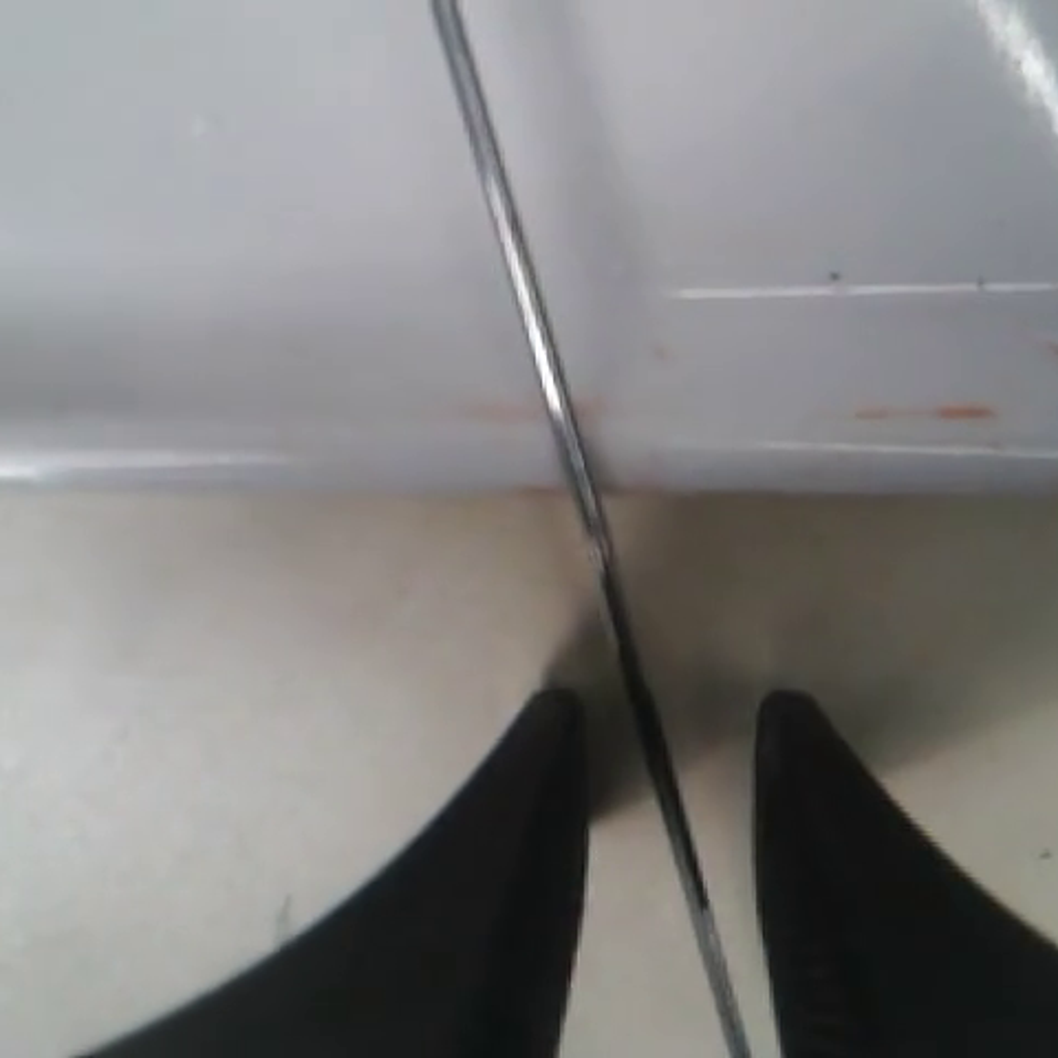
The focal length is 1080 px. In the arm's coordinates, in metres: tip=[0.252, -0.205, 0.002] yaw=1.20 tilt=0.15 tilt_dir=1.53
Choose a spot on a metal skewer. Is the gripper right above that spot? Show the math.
Metal skewer: at (494, 177)
Going straight down, the gripper lands at: (672, 744)
Error right in the image ≈ -0.018 m
Error up in the image ≈ 0.063 m
Image right, in the arm's axes = (cos(yaw), sin(yaw)) = (cos(1.20), sin(1.20)) = (0.362, 0.932)
Image up, in the arm's axes = (-sin(yaw), cos(yaw)) = (-0.932, 0.362)
Move = error right · image right + error up · image up = -0.018 · (0.362, 0.932) + 0.063 · (-0.932, 0.362) = (-0.065, 0.006) m
New position = tip + move = (0.252, -0.205) + (-0.065, 0.006) = (0.187, -0.199) m
Distance to move = √((-0.065)² + 0.006²) = 0.065 m
Lined up (within 0.02 m)? 0.065 ≥ 0.02, so no
